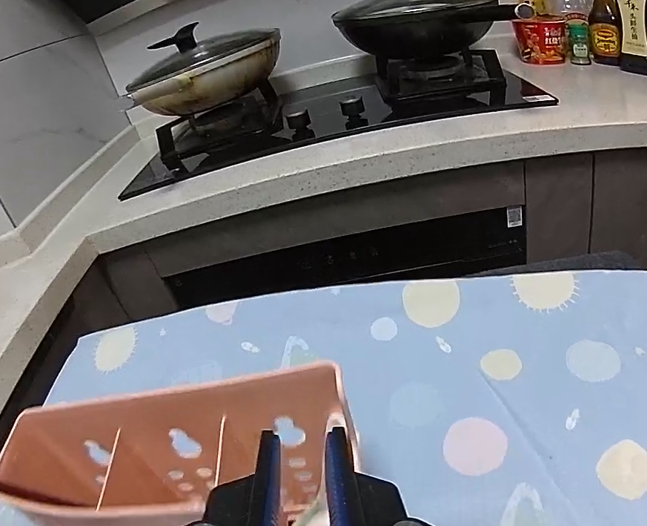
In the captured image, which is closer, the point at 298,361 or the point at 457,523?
the point at 457,523

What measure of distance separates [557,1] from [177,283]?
107.2 centimetres

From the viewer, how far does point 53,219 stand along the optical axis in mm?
759

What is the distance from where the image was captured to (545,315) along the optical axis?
1.204 ft

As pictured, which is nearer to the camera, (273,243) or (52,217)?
(273,243)

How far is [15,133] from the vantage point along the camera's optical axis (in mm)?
693

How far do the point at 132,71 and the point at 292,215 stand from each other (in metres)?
0.761

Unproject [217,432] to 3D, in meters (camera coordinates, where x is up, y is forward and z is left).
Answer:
(-0.083, 0.213, 0.053)

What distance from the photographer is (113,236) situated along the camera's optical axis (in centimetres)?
66.8

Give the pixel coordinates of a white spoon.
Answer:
[308,517]

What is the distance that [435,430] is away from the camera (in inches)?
12.10

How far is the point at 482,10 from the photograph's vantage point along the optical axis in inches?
22.27

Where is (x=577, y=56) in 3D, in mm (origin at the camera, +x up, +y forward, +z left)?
(487, 849, -569)

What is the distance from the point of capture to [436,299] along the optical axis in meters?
0.403

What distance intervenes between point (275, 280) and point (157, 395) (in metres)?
0.531

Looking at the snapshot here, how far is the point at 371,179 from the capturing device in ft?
2.025

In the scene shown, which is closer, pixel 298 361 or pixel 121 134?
pixel 298 361

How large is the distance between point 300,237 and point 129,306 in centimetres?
33.2
